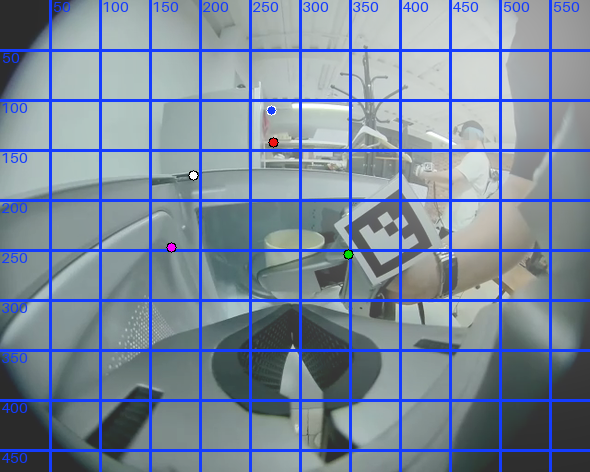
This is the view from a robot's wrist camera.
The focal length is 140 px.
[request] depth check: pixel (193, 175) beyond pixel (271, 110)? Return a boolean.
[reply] false
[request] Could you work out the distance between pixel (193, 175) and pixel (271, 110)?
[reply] 3839 mm
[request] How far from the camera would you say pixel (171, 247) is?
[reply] 83 mm
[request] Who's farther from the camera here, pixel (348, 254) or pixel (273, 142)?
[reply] pixel (273, 142)
